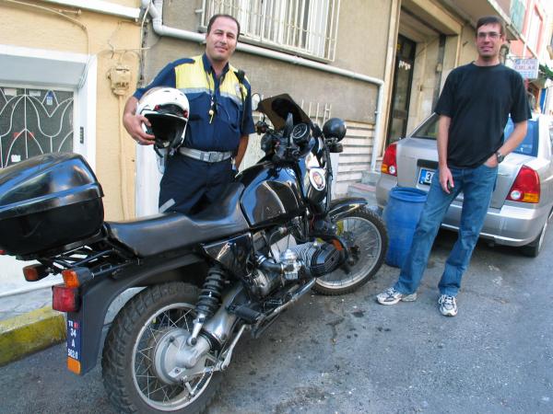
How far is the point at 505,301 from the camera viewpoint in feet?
11.6

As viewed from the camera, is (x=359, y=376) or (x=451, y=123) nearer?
(x=359, y=376)

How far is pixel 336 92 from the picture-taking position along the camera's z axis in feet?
20.5

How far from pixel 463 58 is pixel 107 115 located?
9180 millimetres

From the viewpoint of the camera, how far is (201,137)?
8.33ft

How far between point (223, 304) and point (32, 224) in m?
0.97

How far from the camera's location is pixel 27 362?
8.38 feet

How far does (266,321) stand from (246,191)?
2.39ft

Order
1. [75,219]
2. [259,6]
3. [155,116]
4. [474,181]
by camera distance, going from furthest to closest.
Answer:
[259,6] > [474,181] > [155,116] > [75,219]

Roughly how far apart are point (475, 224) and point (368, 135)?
418 cm

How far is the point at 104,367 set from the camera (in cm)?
182

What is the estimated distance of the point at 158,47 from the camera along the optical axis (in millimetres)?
3920

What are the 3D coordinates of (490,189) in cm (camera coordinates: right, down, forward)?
(153, -12, 309)

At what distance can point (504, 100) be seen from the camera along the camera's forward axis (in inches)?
115

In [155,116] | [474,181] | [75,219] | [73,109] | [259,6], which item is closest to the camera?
[75,219]

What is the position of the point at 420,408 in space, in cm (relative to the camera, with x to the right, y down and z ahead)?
(75, 105, 225)

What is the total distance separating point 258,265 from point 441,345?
142 cm

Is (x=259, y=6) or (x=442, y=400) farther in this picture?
(x=259, y=6)

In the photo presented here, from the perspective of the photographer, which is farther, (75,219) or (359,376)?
(359,376)

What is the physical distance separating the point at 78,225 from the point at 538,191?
12.1 feet

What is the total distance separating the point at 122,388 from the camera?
5.90ft

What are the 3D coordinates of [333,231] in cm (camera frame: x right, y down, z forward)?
(39, 17, 297)

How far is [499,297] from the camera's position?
3.59 m
